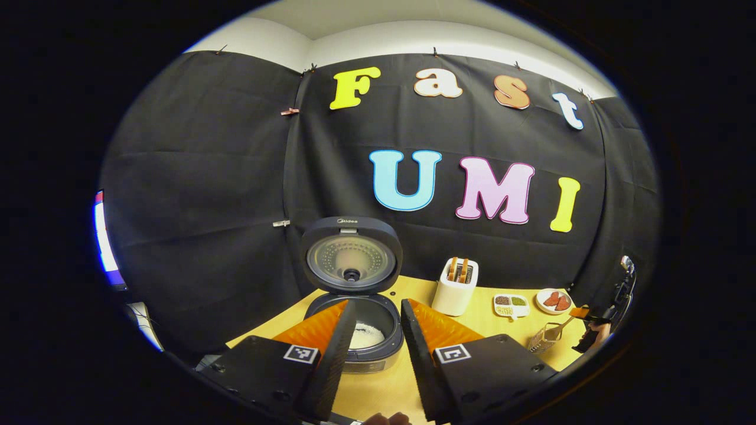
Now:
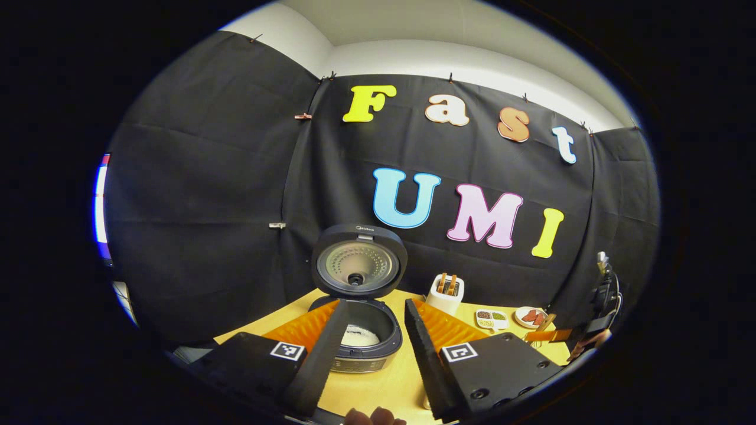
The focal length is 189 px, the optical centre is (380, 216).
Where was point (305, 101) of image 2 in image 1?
[289, 96]
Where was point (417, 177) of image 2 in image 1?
[415, 155]
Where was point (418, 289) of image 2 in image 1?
[431, 276]
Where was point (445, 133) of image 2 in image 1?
[439, 106]
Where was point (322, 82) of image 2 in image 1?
[303, 75]
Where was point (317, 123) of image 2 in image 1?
[305, 115]
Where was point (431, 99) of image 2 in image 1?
[418, 74]
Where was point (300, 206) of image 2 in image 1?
[302, 201]
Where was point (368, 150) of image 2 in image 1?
[361, 134]
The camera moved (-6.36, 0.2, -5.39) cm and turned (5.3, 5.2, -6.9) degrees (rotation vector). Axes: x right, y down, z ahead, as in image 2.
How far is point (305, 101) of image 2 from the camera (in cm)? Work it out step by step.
In image 1: (289, 96)
Lens distortion: too large to triangulate
Estimated depth ≈ 92.7 cm
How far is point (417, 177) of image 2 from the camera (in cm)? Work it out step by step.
In image 1: (415, 155)
Lens distortion: too large to triangulate
Estimated depth ≈ 88.5 cm
